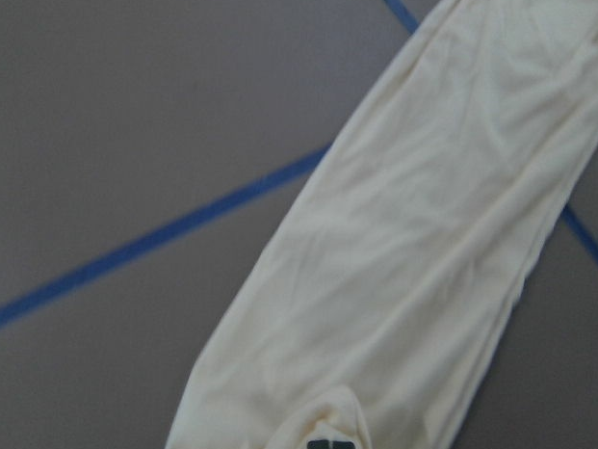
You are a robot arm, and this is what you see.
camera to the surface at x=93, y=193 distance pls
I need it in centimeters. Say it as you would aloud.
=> twenty-five centimetres
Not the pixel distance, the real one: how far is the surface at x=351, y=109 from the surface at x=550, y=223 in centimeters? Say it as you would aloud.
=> thirteen centimetres
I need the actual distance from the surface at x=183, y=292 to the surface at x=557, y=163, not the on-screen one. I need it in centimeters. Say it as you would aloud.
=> twenty-two centimetres
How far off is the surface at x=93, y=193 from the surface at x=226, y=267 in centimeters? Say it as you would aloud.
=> nine centimetres
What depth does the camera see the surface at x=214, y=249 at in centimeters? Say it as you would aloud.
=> twenty-four centimetres
